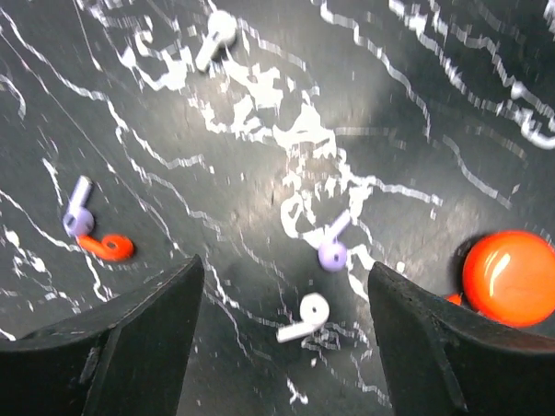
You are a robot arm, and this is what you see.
which way to nudge the arm for the purple-and-white earbud at (332, 250), left or right
right
distance from camera to the purple-and-white earbud at (332, 250)? Roughly is fine.
roughly 0.19 meters
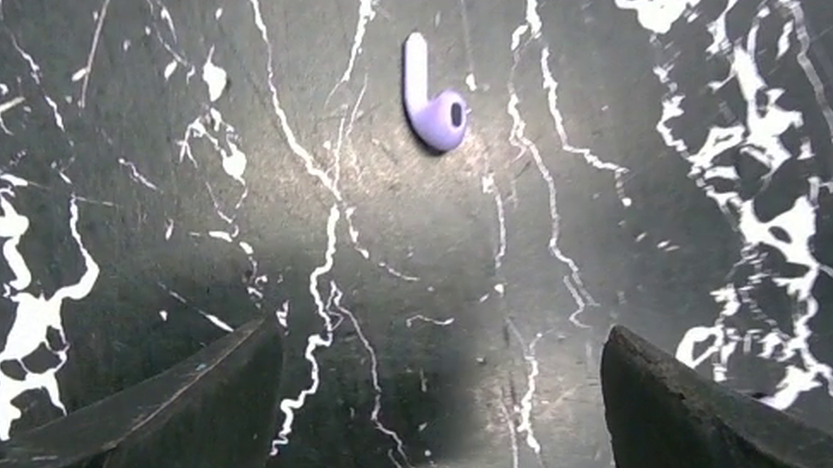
distance from camera to the lavender earbud? Roughly is fine.
roughly 0.18 meters
